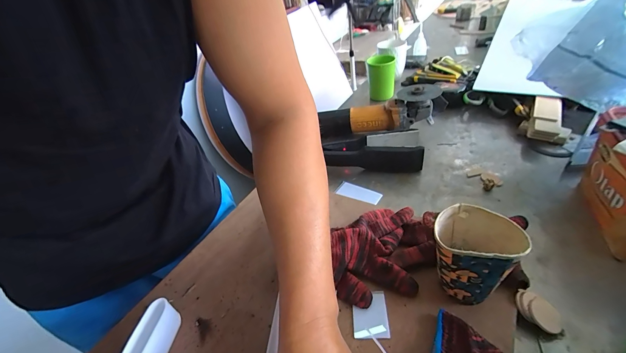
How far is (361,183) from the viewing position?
54.7 cm

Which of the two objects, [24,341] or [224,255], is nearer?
[224,255]

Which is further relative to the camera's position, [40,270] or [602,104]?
[602,104]

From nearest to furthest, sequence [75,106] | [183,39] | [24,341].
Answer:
1. [75,106]
2. [183,39]
3. [24,341]

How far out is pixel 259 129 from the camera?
328mm

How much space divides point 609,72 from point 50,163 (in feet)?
2.208

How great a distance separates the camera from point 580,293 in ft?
1.099

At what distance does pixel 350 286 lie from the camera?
1.135ft

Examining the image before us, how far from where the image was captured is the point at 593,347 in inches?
11.25

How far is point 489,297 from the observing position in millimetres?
320

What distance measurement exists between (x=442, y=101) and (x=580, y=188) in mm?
319

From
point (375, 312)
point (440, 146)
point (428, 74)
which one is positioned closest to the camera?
point (375, 312)

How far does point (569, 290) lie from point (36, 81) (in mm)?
545

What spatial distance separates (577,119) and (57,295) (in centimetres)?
96.9

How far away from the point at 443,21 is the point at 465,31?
0.212 meters

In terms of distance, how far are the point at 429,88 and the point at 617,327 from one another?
44.0 cm

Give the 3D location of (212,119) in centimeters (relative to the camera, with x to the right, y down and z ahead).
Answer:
(-44.9, -25.3, 127.4)

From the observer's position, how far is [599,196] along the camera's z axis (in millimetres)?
390

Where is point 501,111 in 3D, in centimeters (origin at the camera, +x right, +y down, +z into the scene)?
(41.3, -14.3, 62.4)

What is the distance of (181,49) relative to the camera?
0.784ft

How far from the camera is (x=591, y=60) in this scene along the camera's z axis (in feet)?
1.358

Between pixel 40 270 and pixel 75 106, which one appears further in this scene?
pixel 40 270

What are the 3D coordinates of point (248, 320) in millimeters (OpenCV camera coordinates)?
(-78, 175, 348)
